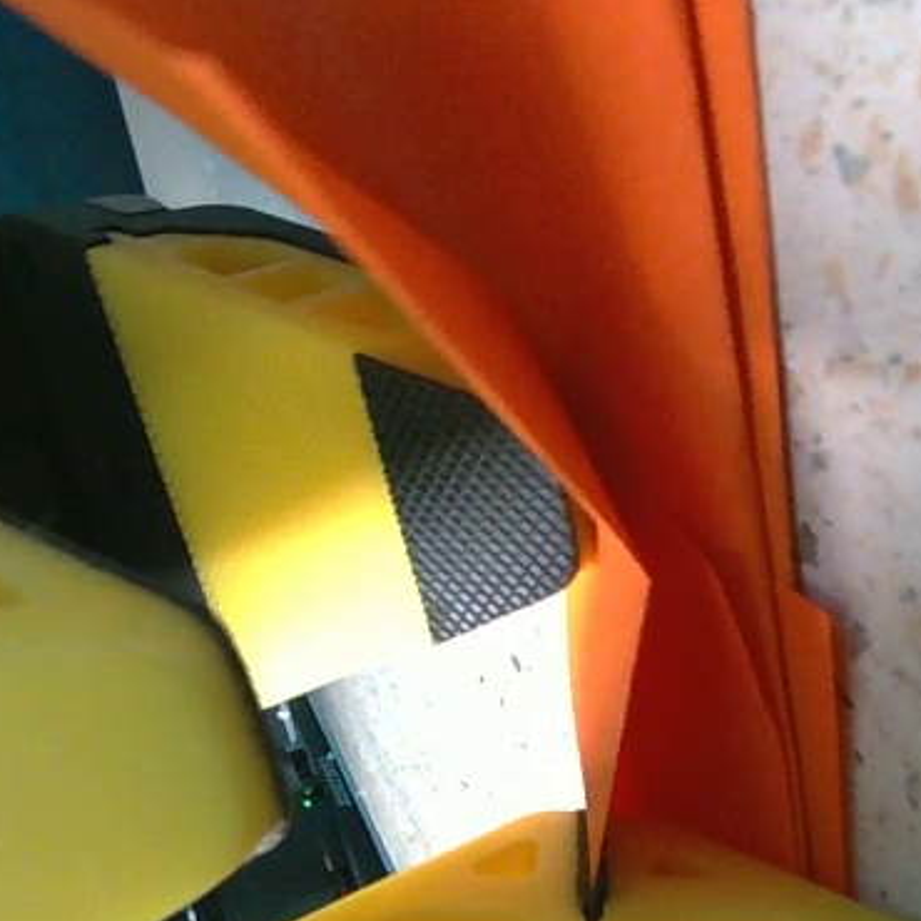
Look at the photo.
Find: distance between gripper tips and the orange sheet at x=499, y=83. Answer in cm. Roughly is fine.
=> The distance separating the orange sheet at x=499, y=83 from the fingertips is 7 centimetres.
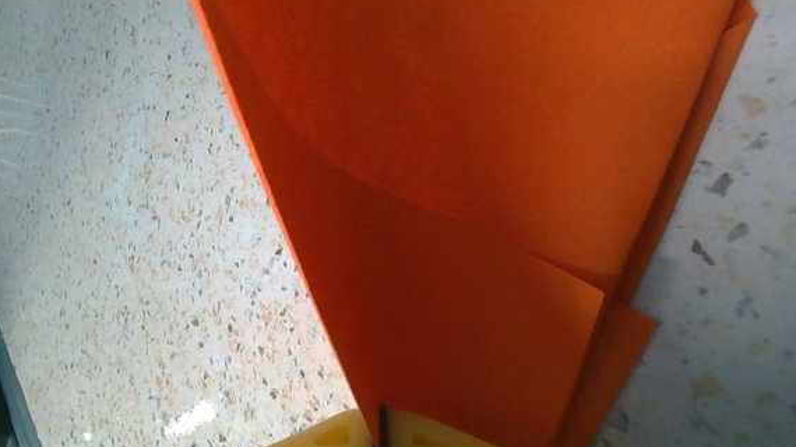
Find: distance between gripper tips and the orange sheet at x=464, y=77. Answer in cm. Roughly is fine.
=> The distance separating the orange sheet at x=464, y=77 from the fingertips is 6 centimetres.
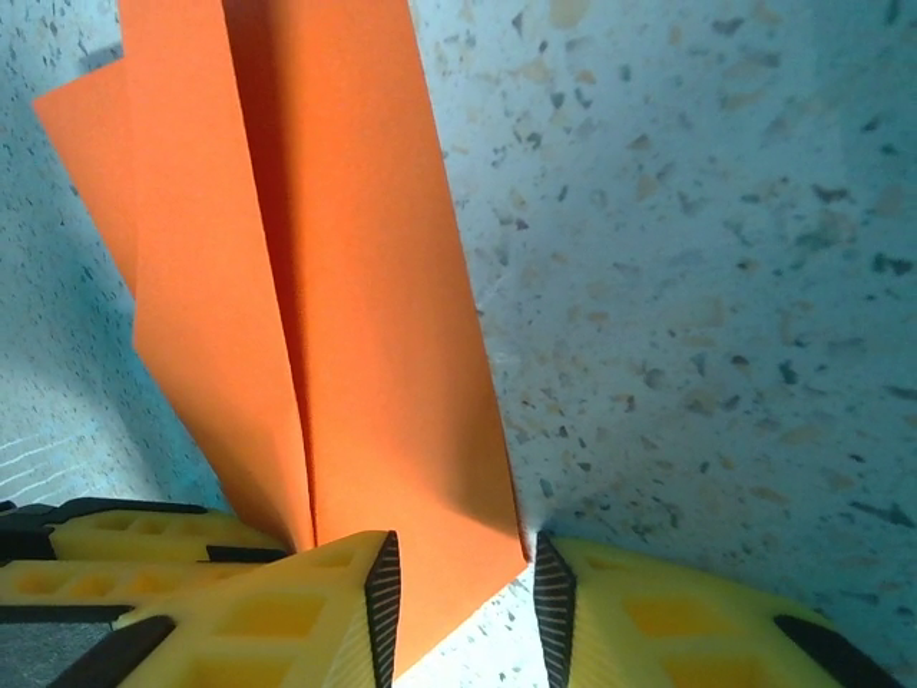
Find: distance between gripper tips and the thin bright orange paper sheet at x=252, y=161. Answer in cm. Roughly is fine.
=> The distance separating the thin bright orange paper sheet at x=252, y=161 from the fingertips is 8 centimetres.
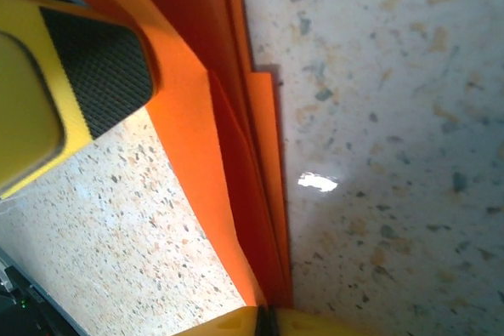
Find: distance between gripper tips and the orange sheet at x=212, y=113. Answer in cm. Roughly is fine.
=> The distance separating the orange sheet at x=212, y=113 from the fingertips is 6 centimetres.
